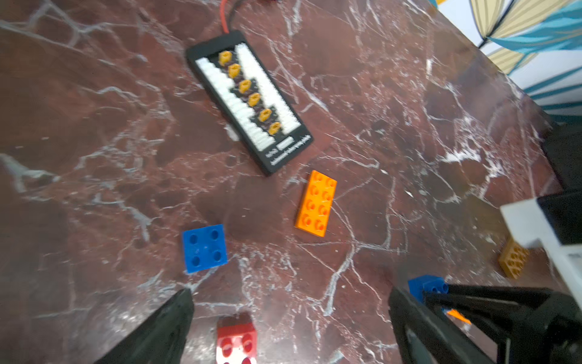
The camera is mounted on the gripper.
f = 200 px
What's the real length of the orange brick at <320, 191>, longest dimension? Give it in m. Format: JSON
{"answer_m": 0.063}
